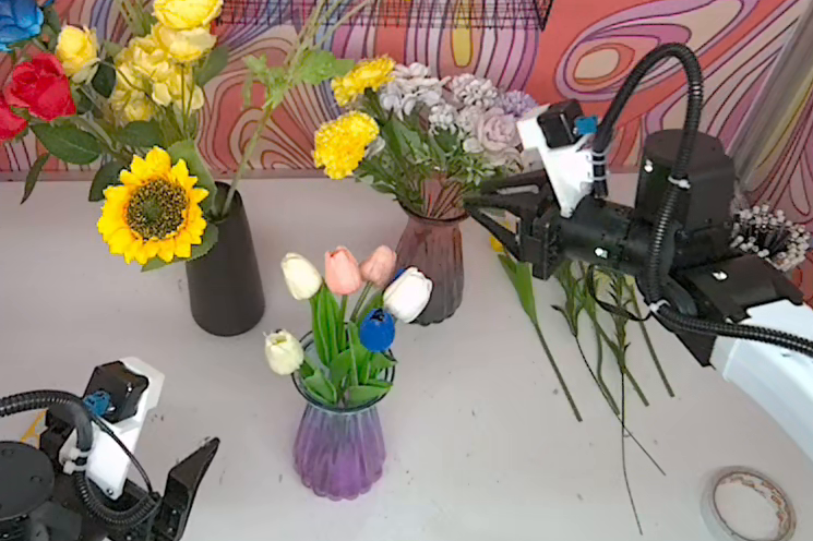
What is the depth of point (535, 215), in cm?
68.0
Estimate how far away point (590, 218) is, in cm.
67.8
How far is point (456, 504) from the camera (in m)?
0.902
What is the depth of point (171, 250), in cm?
66.1
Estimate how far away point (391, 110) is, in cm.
87.6
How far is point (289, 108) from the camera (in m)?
1.178
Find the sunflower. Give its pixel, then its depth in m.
(151, 216), 0.667 m
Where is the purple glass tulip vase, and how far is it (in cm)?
(337, 457), 96.5 cm
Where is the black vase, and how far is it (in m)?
(220, 301), 1.032 m
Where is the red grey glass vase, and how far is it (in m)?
(429, 243), 0.970 m
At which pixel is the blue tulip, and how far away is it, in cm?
(380, 327), 67.2 cm
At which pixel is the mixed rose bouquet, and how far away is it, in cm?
(64, 99), 69.4 cm
